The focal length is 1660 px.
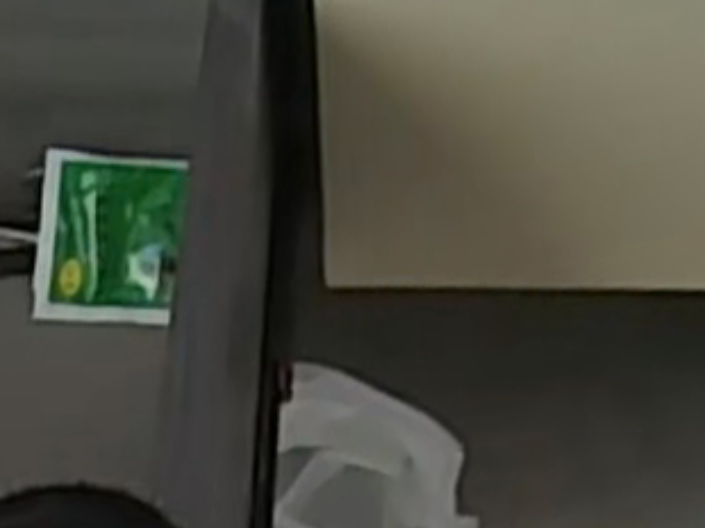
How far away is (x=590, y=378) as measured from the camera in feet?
3.194

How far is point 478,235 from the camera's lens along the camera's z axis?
0.742 metres

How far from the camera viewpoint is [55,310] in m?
0.676

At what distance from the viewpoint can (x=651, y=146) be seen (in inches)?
28.52

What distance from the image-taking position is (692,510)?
92.2 centimetres

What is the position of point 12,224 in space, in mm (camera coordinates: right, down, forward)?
(-145, -17, 703)

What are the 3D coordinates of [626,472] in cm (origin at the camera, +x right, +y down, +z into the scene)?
(15.1, 11.5, 93.2)

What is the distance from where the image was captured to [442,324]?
0.962 meters

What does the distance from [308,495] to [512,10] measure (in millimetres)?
311

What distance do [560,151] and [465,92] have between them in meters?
0.054

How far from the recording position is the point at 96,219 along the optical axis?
67.9 cm

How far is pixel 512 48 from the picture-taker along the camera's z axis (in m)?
0.689

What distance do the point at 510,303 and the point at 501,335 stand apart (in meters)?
0.023

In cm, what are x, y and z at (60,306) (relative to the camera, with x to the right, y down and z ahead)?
(-12.0, 1.7, 67.5)

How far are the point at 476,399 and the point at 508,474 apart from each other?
4.9cm

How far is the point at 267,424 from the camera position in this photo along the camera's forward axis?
0.629 meters
